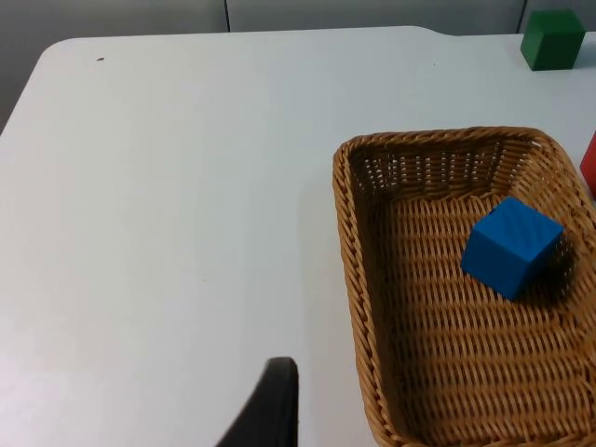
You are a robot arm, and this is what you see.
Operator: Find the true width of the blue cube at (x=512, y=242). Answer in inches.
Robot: 2.4
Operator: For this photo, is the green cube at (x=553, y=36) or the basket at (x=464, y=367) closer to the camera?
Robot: basket
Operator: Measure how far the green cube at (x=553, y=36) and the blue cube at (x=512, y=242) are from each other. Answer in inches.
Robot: 13.5
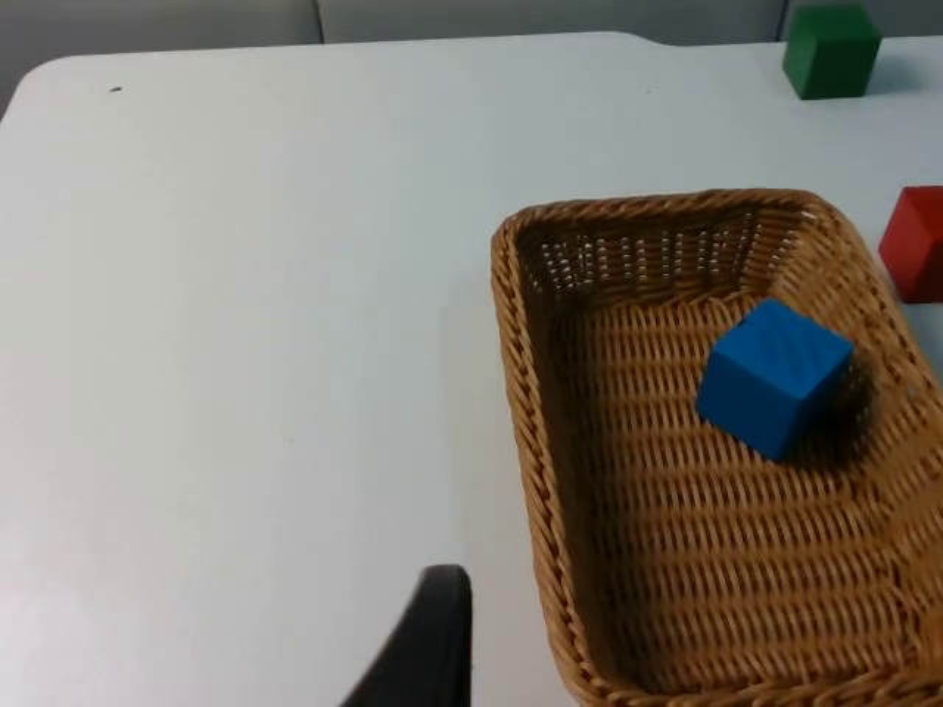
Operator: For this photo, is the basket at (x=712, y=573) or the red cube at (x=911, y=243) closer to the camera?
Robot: basket
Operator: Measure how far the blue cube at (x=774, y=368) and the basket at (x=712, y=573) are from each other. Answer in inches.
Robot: 4.0
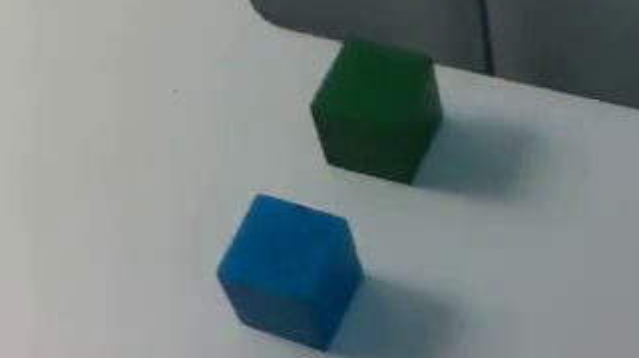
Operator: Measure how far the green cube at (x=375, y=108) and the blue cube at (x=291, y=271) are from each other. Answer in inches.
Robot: 4.2
